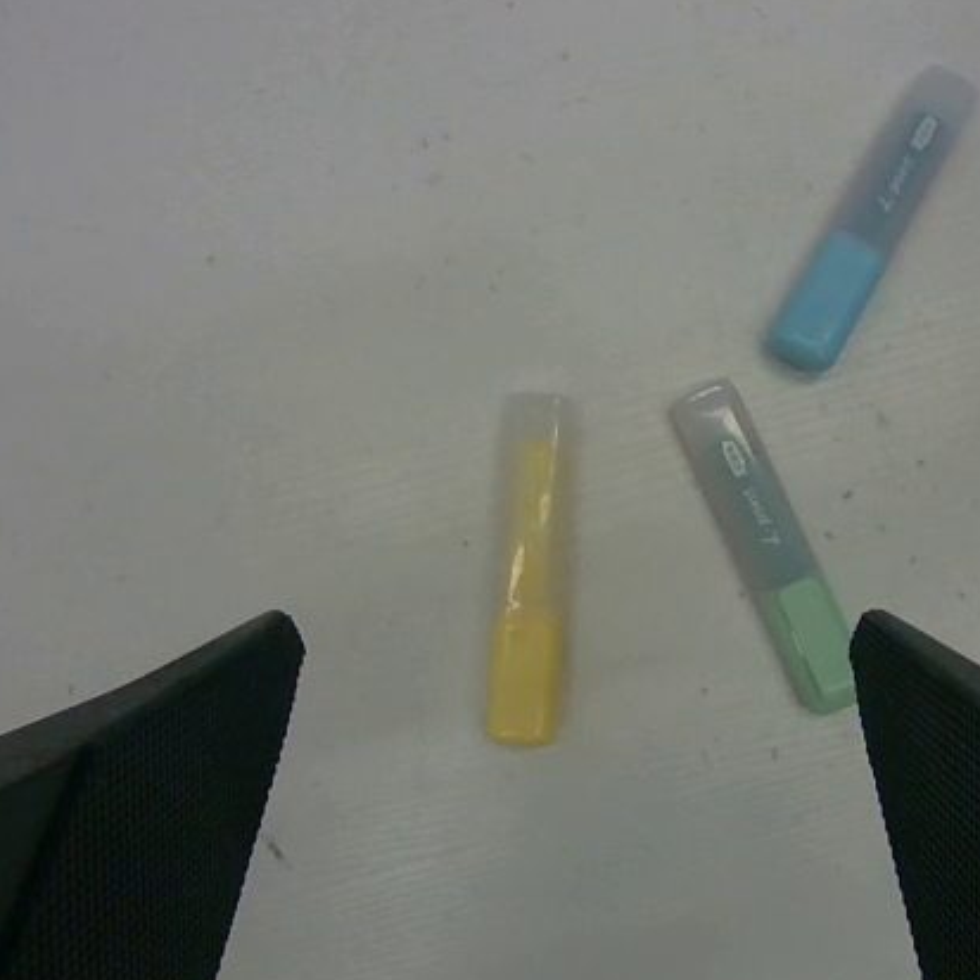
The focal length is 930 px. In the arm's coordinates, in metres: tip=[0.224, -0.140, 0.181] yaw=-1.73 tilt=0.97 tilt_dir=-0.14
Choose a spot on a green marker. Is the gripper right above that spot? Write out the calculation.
Green marker: at (798, 606)
Spot straight below the gripper: (595, 658)
Offset right in the image ≈ 0.067 m
Offset up in the image ≈ 0.018 m
Image right, in the arm's axes = (cos(yaw), sin(yaw)) = (cos(-1.73), sin(-1.73)) = (-0.159, -0.987)
Image up, in the arm's axes = (-sin(yaw), cos(yaw)) = (0.987, -0.159)
Move = offset right × image right + offset up × image up = 0.067 × (-0.159, -0.987) + 0.018 × (0.987, -0.159) = (0.007, -0.069) m
Goal = tip + move = (0.224, -0.140) + (0.007, -0.069) = (0.231, -0.209) m
Distance to move = √(0.007² + (-0.069)²) = 0.069 m
Lined up (within 0.02 m)? 0.069 ≥ 0.02, so no
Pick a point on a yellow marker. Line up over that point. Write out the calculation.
Yellow marker: at (535, 565)
Spot straight below the gripper: (595, 658)
Offset right in the image ≈ -0.020 m
Offset up in the image ≈ 0.031 m
Image right, in the arm's axes = (cos(yaw), sin(yaw)) = (cos(-1.73), sin(-1.73)) = (-0.159, -0.987)
Image up, in the arm's axes = (-sin(yaw), cos(yaw)) = (0.987, -0.159)
Move = offset right × image right + offset up × image up = -0.020 × (-0.159, -0.987) + 0.031 × (0.987, -0.159) = (0.034, 0.015) m
Goal = tip + move = (0.224, -0.140) + (0.034, 0.015) = (0.258, -0.125) m
Distance to move = √(0.034² + 0.015²) = 0.037 m
Lined up before moving (within 0.02 m)? 0.037 ≥ 0.02, so no
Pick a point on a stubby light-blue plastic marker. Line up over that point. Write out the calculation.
Stubby light-blue plastic marker: at (815, 326)
Spot straight below the gripper: (595, 658)
Offset right in the image ≈ 0.073 m
Offset up in the image ≈ 0.111 m
Image right, in the arm's axes = (cos(yaw), sin(yaw)) = (cos(-1.73), sin(-1.73)) = (-0.159, -0.987)
Image up, in the arm's axes = (-sin(yaw), cos(yaw)) = (0.987, -0.159)
Move = offset right × image right + offset up × image up = 0.073 × (-0.159, -0.987) + 0.111 × (0.987, -0.159) = (0.098, -0.090) m
Goal = tip + move = (0.224, -0.140) + (0.098, -0.090) = (0.322, -0.230) m
Distance to move = √(0.098² + (-0.090)²) = 0.133 m
Lined up before moving (within 0.02 m)? 0.133 ≥ 0.02, so no
